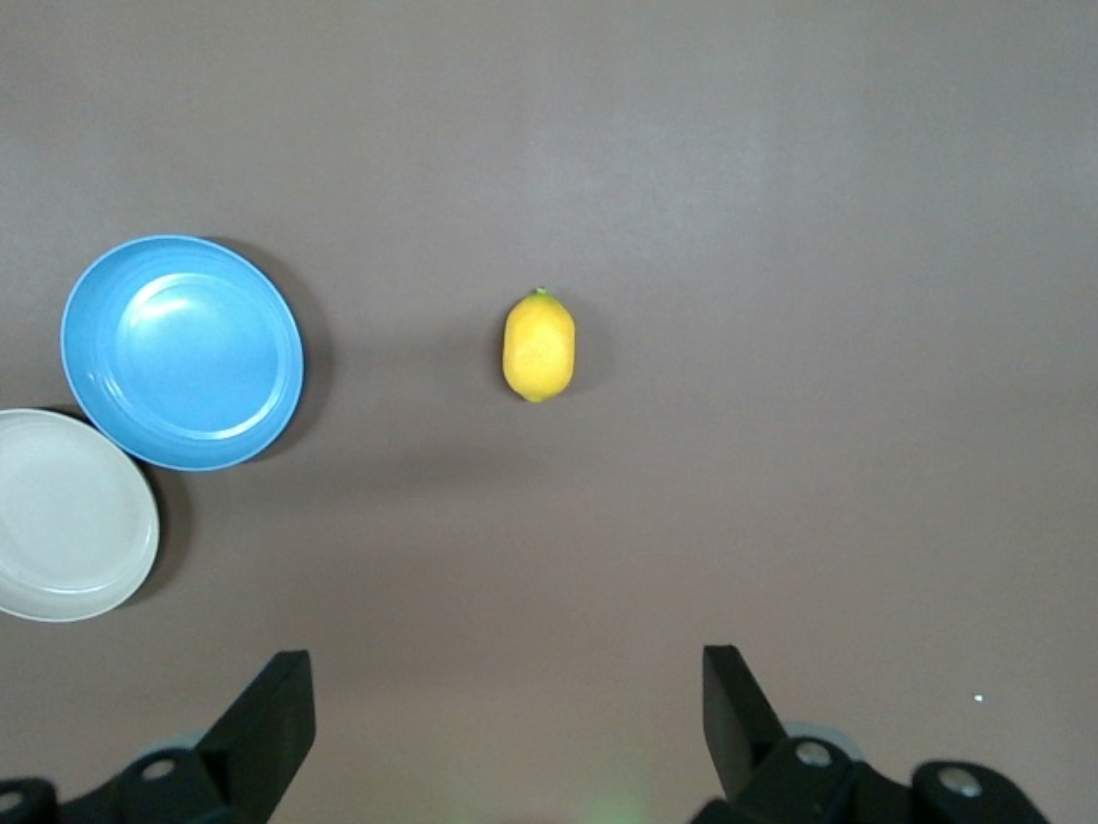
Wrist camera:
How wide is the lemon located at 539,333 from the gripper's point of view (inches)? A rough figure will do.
Maybe 2 in.

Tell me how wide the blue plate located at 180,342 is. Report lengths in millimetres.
Somewhere near 196 mm.

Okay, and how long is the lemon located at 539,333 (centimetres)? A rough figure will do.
About 9 cm, I think.

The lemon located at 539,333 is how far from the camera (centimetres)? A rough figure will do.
Approximately 52 cm.

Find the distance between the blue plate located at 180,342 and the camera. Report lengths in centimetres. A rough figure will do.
The blue plate located at 180,342 sits about 56 cm away.

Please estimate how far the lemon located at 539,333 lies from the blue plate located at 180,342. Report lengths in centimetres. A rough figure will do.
Estimated: 31 cm.

